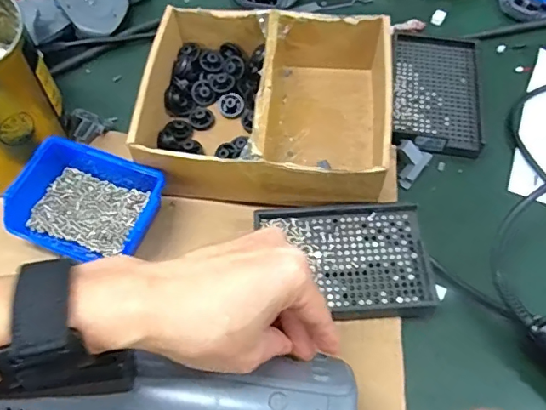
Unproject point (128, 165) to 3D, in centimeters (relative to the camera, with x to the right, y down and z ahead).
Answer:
(-11.7, -3.2, 39.6)

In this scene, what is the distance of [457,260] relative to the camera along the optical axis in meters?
0.412

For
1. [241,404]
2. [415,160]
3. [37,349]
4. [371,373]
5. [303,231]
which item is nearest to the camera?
[37,349]

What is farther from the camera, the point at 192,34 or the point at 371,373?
the point at 192,34

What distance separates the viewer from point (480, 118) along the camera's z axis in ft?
1.529

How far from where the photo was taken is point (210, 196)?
42.7 cm

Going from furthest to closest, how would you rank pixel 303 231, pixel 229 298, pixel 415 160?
pixel 415 160, pixel 303 231, pixel 229 298

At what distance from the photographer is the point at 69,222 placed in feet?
1.319

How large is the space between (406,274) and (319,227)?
0.256 ft

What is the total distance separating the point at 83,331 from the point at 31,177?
228 mm

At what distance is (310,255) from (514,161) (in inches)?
8.61

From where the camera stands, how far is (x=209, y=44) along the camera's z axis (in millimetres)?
483

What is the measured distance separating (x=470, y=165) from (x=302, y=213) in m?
0.173

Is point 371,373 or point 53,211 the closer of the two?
point 371,373

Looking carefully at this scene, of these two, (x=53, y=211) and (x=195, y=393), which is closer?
(x=195, y=393)

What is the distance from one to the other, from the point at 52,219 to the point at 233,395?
0.221 meters

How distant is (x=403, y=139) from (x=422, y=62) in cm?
10.3

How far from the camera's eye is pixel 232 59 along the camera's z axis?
472 millimetres

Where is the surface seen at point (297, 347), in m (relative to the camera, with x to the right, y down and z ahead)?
(0.015, 0.089, 0.306)

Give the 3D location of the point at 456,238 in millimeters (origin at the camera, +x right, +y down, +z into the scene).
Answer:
(159, 29, 423)

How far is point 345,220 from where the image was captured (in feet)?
1.328

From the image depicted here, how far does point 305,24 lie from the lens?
449mm

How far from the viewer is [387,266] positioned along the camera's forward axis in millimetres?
386
